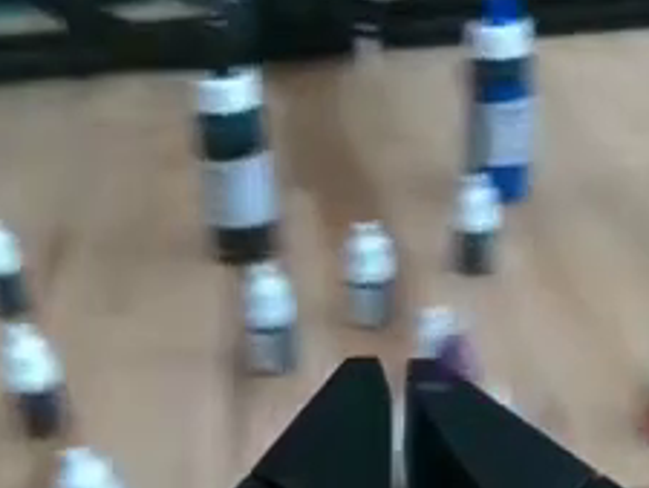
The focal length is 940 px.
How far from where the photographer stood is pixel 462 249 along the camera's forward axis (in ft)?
1.461

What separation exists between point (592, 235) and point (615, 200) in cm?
3.9

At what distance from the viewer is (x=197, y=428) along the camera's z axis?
369 mm

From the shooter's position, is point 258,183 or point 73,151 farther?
point 73,151

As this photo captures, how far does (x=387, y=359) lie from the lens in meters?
0.399

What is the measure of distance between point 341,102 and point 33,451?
354mm

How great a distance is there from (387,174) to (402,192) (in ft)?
0.074

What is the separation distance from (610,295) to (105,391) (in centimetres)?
22.8

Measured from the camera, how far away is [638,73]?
656mm

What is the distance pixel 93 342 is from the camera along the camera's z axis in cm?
42.3

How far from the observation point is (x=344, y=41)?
2.367 ft

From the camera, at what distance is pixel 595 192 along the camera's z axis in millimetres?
511

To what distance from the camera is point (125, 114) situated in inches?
25.66

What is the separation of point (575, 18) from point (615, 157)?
234 millimetres

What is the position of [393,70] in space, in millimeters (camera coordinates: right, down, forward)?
(50, -127, 685)

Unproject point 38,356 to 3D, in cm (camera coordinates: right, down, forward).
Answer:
(-10.9, 4.3, 35.6)

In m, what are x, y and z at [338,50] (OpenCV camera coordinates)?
(0.011, -0.150, 0.726)

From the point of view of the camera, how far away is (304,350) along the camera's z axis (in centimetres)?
40.7

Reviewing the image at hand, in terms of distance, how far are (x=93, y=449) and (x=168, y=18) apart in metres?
0.470
